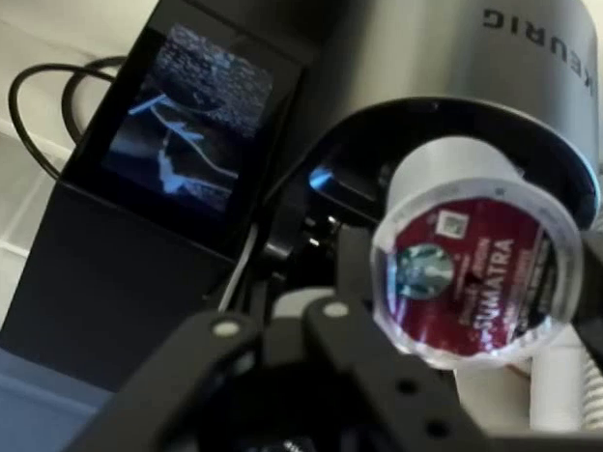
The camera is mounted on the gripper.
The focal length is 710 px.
Prompt: Is the point at (300, 191) or the point at (263, 75) the nearer one?
Response: the point at (300, 191)

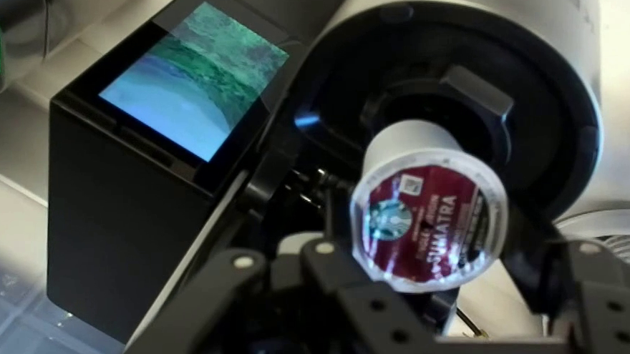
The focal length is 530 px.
Prompt: Is the point at (248, 50) or the point at (544, 10) the nearer one?
Response: the point at (544, 10)

